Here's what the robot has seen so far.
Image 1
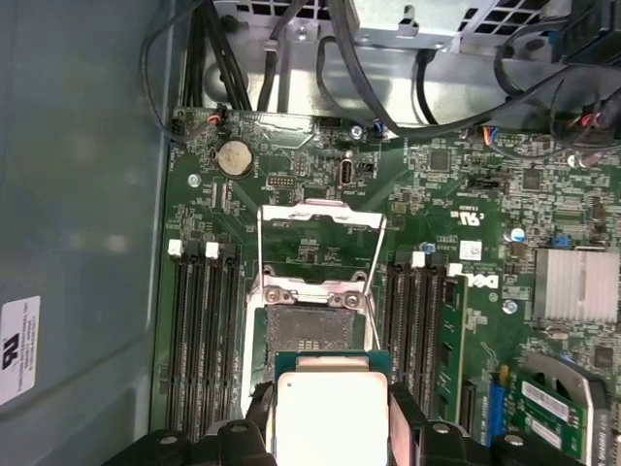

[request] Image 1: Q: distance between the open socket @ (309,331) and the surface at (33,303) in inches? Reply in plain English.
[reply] Close to 5.5 in.
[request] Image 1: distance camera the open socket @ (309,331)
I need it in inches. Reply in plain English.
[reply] It's about 8.9 in away.
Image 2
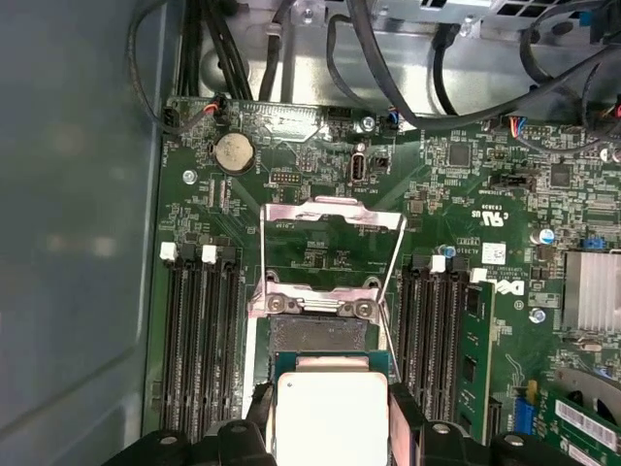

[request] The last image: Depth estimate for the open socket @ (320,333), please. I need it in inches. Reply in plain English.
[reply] The camera is 8.0 in from the open socket @ (320,333).
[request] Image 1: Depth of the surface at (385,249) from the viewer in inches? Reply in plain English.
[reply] The surface at (385,249) sits about 9.1 in away.
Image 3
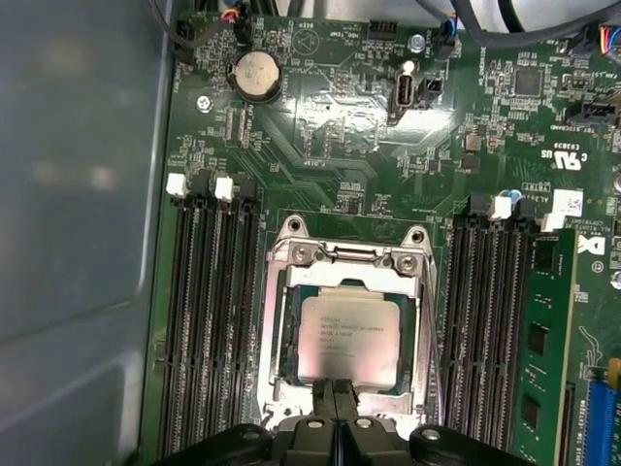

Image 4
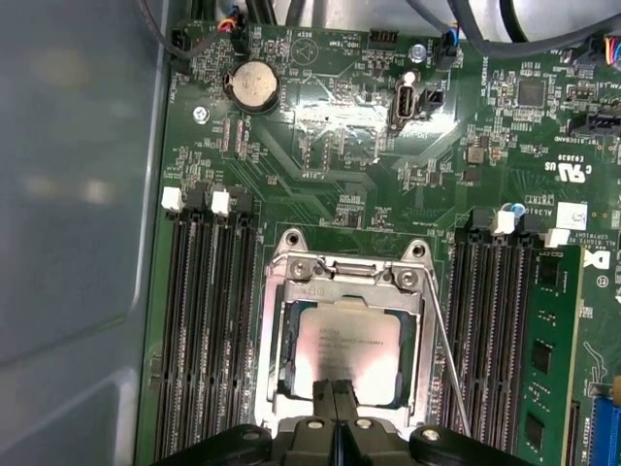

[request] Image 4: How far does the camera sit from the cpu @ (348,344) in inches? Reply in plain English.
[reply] 6.4 in from the camera.
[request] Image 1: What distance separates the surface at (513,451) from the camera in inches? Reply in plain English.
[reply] Depth: 3.9 in.
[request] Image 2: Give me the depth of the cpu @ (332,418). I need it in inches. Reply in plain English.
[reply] The camera is 5.6 in from the cpu @ (332,418).
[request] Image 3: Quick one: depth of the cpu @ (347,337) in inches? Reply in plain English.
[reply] The camera is 6.5 in from the cpu @ (347,337).
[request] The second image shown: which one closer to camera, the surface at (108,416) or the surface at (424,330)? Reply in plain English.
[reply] That's the surface at (108,416).
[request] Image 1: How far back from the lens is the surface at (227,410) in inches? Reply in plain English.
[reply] Roughly 8.8 in from the viewpoint.
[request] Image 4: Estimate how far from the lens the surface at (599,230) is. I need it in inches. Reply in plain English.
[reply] Close to 6.6 in.
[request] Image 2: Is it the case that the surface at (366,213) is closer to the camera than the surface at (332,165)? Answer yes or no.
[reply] Yes
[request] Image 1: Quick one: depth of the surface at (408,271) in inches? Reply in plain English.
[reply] 8.9 in from the camera.
